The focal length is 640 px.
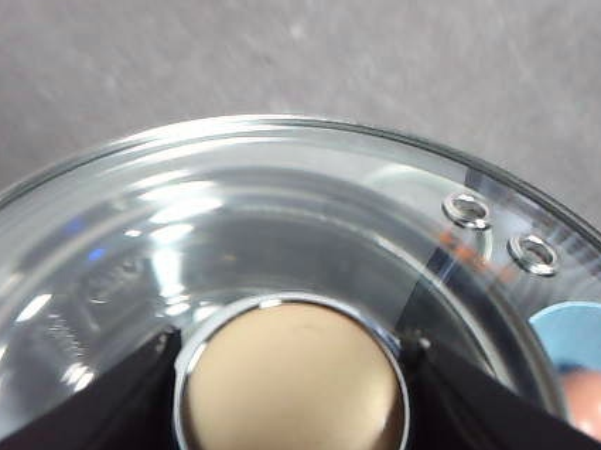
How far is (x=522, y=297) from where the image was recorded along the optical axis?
0.182m

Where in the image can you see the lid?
(255, 302)

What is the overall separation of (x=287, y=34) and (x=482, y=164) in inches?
13.45

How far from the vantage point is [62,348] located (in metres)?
0.184

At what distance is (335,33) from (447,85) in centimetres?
9.9

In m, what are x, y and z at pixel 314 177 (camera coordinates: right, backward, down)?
(0.005, -0.204, -0.015)

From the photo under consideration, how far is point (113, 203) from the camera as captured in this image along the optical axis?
0.195 metres

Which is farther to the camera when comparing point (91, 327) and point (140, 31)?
point (140, 31)

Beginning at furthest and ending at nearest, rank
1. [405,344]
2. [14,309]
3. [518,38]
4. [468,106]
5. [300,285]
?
[518,38] > [468,106] > [300,285] > [14,309] > [405,344]

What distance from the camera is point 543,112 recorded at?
1.592 feet

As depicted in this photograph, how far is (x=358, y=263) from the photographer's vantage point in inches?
7.89

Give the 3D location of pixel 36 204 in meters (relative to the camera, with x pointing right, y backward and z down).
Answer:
(-0.078, -0.190, -0.006)

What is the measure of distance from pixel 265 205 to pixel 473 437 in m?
0.124

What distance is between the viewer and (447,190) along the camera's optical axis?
19.9 centimetres

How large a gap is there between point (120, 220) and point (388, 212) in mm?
82

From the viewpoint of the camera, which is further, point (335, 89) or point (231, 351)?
point (335, 89)

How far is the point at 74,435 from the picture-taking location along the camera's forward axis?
8.7cm

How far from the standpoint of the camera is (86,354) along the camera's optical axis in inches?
7.37
